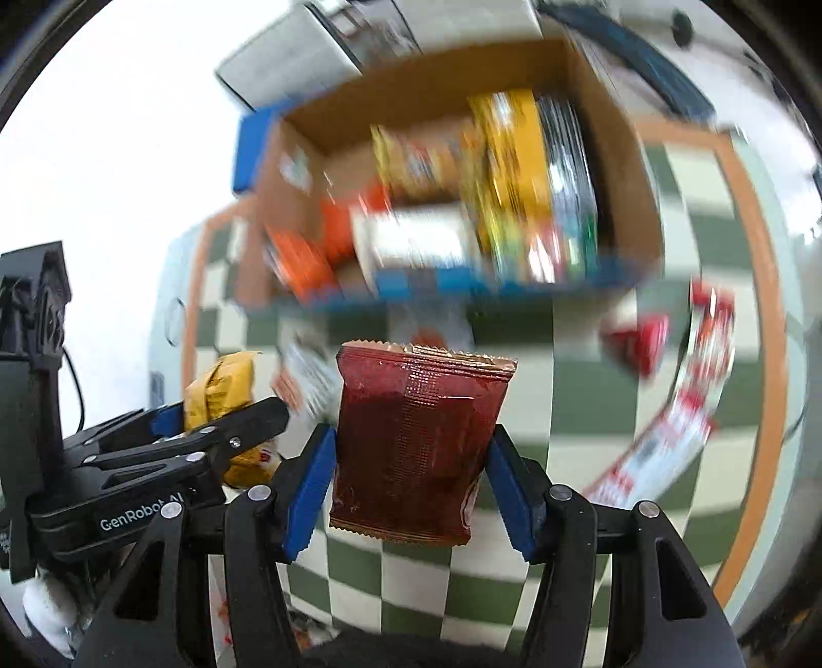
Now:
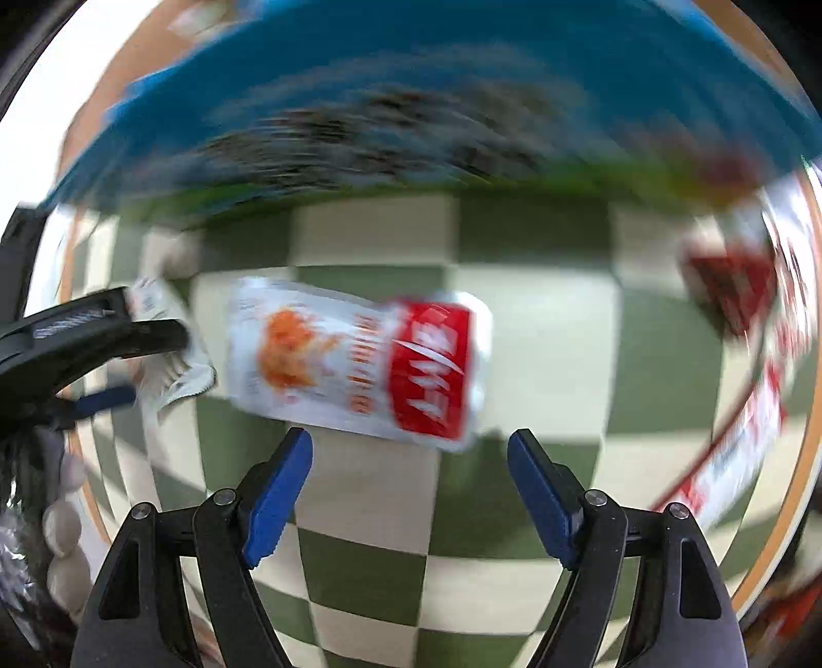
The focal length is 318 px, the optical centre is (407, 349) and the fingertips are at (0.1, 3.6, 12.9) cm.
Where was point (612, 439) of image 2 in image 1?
[555, 442]
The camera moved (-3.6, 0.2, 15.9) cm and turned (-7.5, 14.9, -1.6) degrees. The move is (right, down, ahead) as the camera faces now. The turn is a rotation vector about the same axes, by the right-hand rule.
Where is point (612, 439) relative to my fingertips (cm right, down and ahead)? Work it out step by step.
Match in image 1: (555, 442)
Lens distortion: noticeable, but triangulation still works here
Corrected for the turn = (555, 442) rotated by (7.5, -14.9, 1.6) degrees = (459, 395)
Disparity in x = 459 - 612 = -153 px
Pixels from centre = 459 - 407 = 52 px
Depth = (focal length × move right - pixels from centre × move ahead) / disparity = (318 × (-3.6) - 52 × 15.9) / (-153) = (-1144.8 - 826.8) / (-153) = -1971.6 / (-153) = 12.9 cm
Right of the camera ≈ 10.2 cm
Down from the camera ≈ 4.5 cm
Offset = (right, down, depth) - fingertips = (10.2, 4.5, 12.9) - (0.1, 3.6, 12.9) = (10.1, 0.9, 0.0) cm
Is that point where the fingertips would close? no
